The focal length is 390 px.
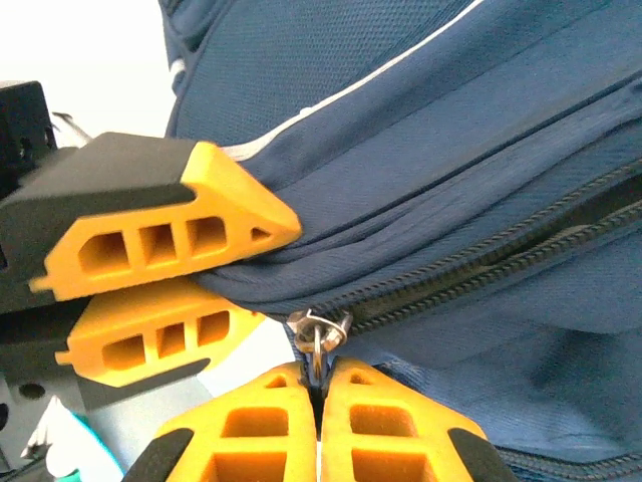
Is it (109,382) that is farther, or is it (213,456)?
(109,382)

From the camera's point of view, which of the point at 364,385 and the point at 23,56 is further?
the point at 23,56

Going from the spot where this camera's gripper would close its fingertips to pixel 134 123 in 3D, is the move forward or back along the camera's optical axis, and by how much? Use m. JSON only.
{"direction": "forward", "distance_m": 0.369}

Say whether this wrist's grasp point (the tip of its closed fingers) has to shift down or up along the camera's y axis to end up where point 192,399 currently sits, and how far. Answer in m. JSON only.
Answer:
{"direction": "down", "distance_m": 0.139}

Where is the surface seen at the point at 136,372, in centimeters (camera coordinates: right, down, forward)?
(-4.4, 3.1, 9.3)

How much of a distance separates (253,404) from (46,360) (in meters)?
0.049

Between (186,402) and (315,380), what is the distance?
41.9 centimetres

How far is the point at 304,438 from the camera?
6.1 cm

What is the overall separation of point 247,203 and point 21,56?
2.252ft

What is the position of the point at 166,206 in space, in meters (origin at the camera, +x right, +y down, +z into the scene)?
(-0.033, -0.007, 0.083)

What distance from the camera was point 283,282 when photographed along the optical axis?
3.89 inches

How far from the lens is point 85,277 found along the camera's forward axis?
0.268 feet

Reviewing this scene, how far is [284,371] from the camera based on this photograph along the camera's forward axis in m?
0.084

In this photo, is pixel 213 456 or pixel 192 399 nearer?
pixel 213 456

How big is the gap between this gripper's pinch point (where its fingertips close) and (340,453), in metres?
0.037

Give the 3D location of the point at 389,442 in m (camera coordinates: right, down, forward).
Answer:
(0.010, 0.031, 0.060)

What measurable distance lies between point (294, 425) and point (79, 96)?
0.654 meters

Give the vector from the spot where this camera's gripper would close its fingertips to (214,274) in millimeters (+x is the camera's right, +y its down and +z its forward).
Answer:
(-28, -27, 4)

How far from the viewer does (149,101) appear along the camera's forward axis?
17.11 inches

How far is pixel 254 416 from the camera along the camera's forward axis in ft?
0.236

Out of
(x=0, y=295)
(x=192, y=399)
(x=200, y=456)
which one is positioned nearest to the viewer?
(x=200, y=456)

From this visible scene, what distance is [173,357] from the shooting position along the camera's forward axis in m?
0.097

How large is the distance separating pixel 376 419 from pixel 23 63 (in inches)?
28.94

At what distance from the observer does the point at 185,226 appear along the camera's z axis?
0.086 metres

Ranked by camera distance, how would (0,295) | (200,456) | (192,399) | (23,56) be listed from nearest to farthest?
(200,456), (0,295), (192,399), (23,56)

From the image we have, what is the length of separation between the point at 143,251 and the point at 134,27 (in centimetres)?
46.4

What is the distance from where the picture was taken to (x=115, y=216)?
0.262 ft
